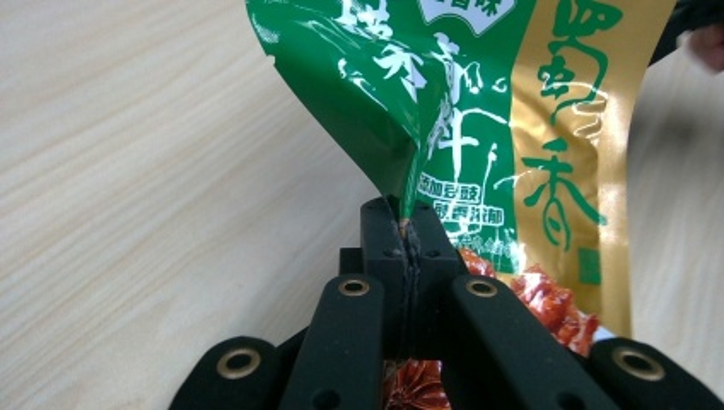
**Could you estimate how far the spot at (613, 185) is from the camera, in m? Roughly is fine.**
0.14

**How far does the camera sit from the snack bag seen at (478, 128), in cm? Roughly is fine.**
13

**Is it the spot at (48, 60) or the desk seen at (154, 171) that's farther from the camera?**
spot at (48, 60)

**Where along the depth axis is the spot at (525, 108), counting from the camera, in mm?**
130

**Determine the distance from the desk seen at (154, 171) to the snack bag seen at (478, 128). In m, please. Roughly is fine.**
0.16

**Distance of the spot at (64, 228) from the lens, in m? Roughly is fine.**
0.17

